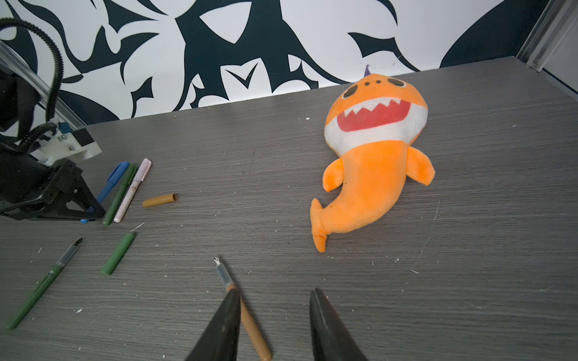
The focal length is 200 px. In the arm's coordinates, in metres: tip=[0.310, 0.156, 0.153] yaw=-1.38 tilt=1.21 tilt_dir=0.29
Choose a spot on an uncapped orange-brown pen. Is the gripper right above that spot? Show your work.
Uncapped orange-brown pen: at (250, 325)
Going straight down, the gripper lands at: (311, 339)
Offset right in the image: about -0.061 m
Offset up in the image: about 0.012 m
Image right, in the arm's axes = (cos(yaw), sin(yaw)) = (cos(-1.38), sin(-1.38)) = (0.190, -0.982)
Image up, in the arm's axes = (-sin(yaw), cos(yaw)) = (0.982, 0.190)
Move = offset right * image right + offset up * image up = -0.061 * (0.190, -0.982) + 0.012 * (0.982, 0.190) = (0.000, 0.062) m
Target = tip + move = (0.310, 0.156) + (0.000, 0.062) = (0.310, 0.218) m
Distance to move = sqrt(0.000^2 + 0.062^2) = 0.062 m
Lined up (within 0.02 m)? 0.062 >= 0.02, so no
